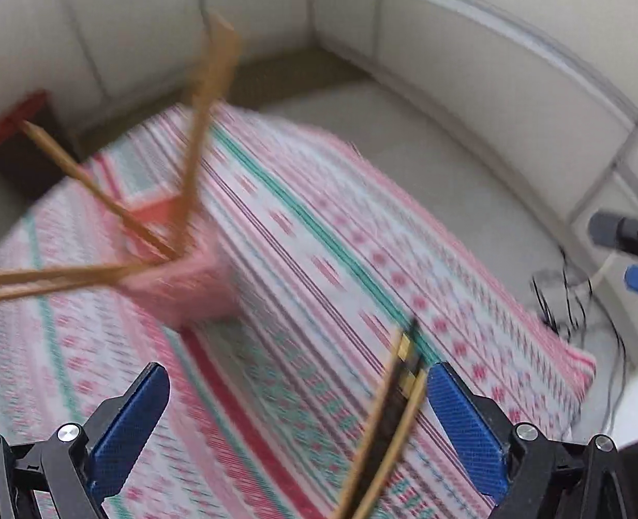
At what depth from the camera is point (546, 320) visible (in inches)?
17.39

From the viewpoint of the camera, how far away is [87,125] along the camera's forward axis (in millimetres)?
845

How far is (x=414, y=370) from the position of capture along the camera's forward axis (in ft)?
0.814

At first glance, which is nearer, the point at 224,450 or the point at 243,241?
the point at 224,450

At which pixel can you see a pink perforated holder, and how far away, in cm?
[187, 279], 18.7 cm

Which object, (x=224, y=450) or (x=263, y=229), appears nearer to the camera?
(x=224, y=450)

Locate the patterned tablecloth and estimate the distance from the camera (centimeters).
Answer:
(300, 271), 29.5 centimeters

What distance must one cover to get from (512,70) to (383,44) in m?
0.441

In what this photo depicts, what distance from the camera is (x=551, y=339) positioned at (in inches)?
10.23

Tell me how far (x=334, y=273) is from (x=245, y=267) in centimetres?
8.4

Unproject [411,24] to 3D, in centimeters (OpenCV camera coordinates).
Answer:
(25.5, -63.0, 65.8)

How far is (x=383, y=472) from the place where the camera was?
0.673 feet

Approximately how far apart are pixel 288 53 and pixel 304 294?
3.883 ft

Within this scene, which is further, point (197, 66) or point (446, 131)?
point (197, 66)

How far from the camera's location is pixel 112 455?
0.187 feet

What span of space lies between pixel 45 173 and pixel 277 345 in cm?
90.4

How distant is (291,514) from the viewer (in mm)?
188

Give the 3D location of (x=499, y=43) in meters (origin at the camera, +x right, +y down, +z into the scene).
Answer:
(0.393, -0.468, 0.484)

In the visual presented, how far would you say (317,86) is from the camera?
3.075 ft
